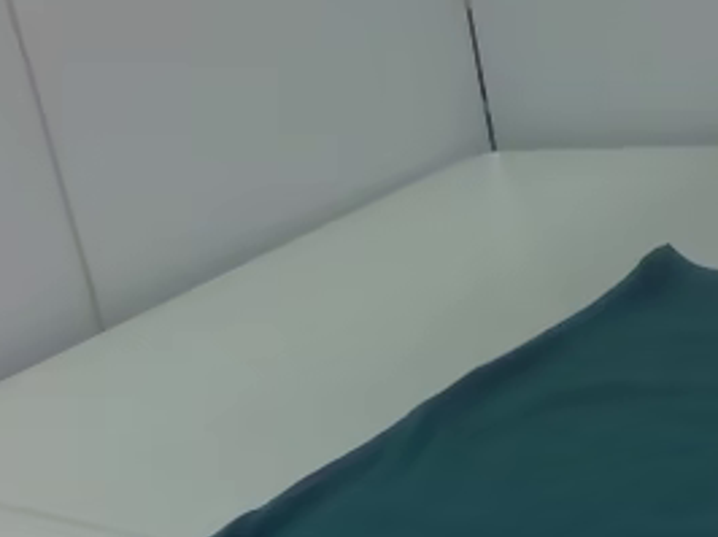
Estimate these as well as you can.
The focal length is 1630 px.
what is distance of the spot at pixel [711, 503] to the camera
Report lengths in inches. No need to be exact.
approximately 25 in

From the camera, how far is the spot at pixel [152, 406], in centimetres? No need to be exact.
approximately 90 cm

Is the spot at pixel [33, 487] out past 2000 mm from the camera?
nope

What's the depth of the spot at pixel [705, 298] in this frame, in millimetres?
approximately 857 mm

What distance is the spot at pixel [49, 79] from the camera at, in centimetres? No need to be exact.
approximately 104 cm

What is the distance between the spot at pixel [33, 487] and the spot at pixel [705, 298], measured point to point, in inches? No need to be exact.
approximately 14 in

